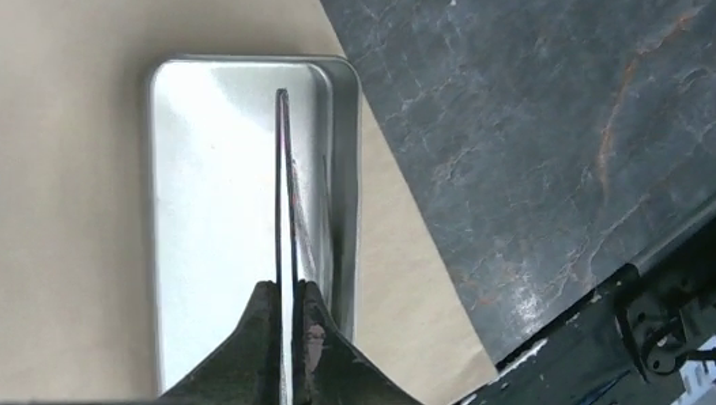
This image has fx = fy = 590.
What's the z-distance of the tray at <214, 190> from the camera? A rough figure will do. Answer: 10 inches.
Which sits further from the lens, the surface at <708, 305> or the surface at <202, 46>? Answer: The surface at <708, 305>.
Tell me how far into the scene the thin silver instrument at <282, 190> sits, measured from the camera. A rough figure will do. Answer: 10 inches.
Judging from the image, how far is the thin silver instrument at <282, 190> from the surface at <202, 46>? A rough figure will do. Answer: 3 inches.
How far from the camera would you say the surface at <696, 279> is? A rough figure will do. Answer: 16 inches.
